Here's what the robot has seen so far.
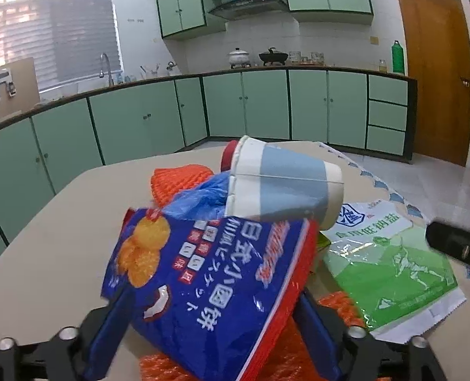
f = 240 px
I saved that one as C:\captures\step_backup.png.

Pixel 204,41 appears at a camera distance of 102.9 inches.
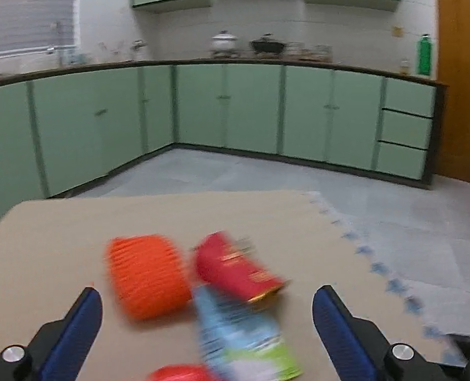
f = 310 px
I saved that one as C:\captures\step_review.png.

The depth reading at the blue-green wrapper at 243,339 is 8.5 inches.
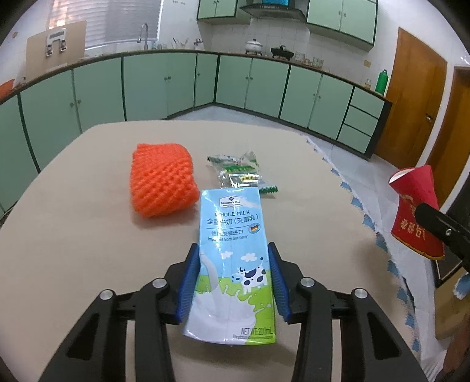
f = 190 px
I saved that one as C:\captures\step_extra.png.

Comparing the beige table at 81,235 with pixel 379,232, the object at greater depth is pixel 379,232.
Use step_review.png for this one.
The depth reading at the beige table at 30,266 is 12.3 inches.
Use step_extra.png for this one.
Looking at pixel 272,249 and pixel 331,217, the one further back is pixel 331,217.
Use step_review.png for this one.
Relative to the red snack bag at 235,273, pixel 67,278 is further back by 2.4 inches.
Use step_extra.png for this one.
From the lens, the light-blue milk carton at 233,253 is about 4.4 inches away.
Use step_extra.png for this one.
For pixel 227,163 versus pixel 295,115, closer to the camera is pixel 227,163.
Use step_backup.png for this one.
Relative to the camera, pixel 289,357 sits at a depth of 3.7 inches.
